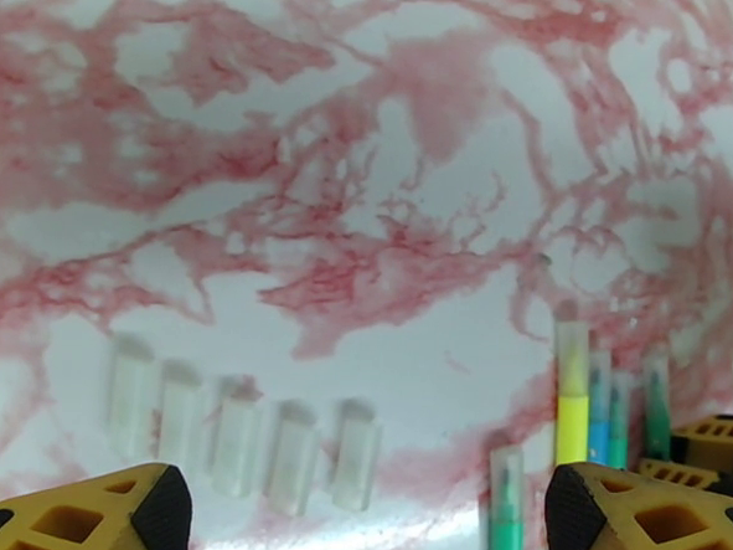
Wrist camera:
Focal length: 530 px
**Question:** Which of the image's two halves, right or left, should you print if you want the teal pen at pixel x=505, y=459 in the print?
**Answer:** right

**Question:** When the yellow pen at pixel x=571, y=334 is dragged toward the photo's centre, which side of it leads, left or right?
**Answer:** left

